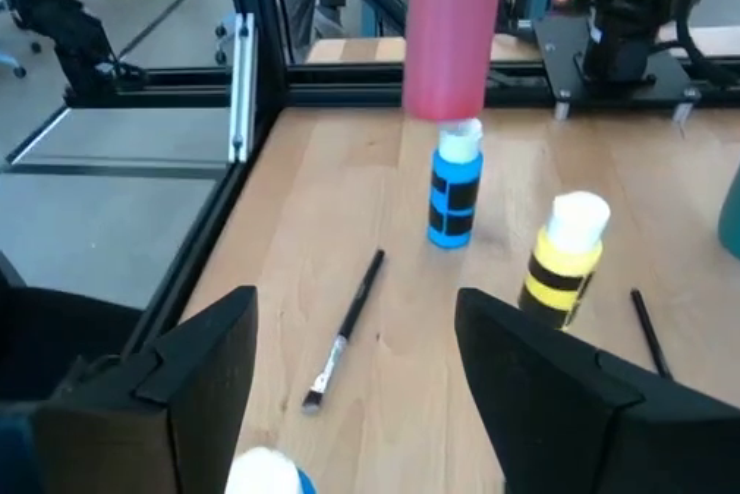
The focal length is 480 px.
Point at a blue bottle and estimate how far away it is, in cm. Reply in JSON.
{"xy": [457, 154], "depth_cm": 31.4}
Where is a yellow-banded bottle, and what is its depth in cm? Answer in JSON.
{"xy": [569, 247], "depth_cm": 24.8}
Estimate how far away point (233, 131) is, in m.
0.483
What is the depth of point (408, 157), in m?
0.456
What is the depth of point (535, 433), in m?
0.075
